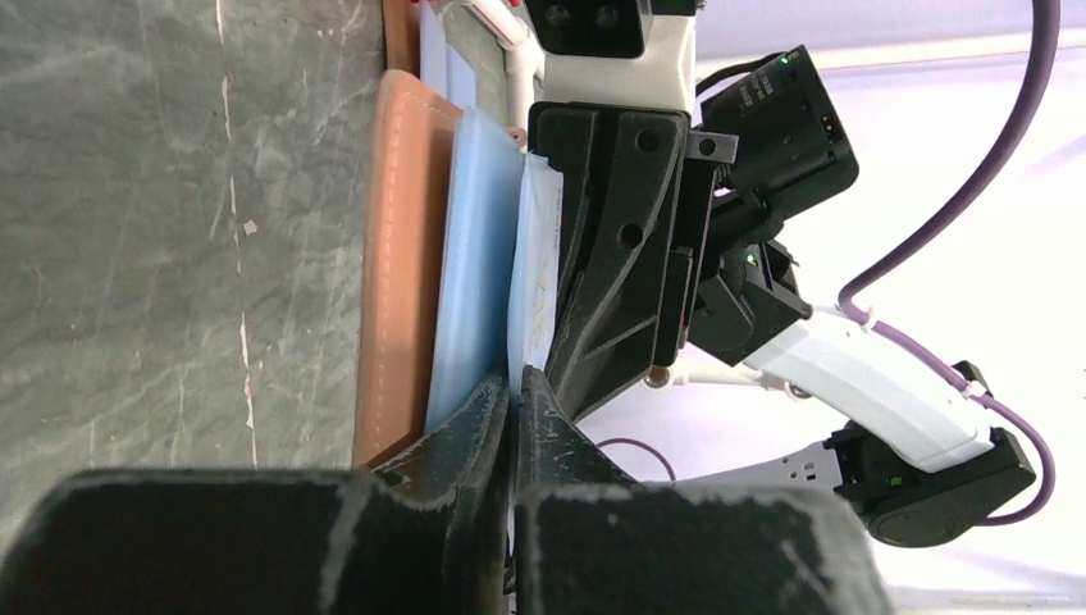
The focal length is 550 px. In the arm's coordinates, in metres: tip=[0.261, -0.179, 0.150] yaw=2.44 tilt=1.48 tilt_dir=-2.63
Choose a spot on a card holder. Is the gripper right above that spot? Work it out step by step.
Card holder: at (416, 118)
Spot straight below the gripper: (117, 391)
Gap right in the image: about -0.051 m (as if seen from straight overhead; perspective puts the point's pixel right of the landing spot)
Gap up in the image: about 0.048 m
Image right, in the arm's axes = (cos(yaw), sin(yaw)) = (cos(2.44), sin(2.44)) = (-0.764, 0.645)
Image up, in the arm's axes = (-sin(yaw), cos(yaw)) = (-0.645, -0.764)
Move = gap right * image right + gap up * image up = -0.051 * (-0.764, 0.645) + 0.048 * (-0.645, -0.764) = (0.008, -0.070) m
Goal = tip + move = (0.261, -0.179) + (0.008, -0.070) = (0.269, -0.249) m
Distance to move = sqrt(0.008^2 + (-0.070)^2) = 0.070 m
Lined up (within 0.02 m)? 0.070 >= 0.02, so no
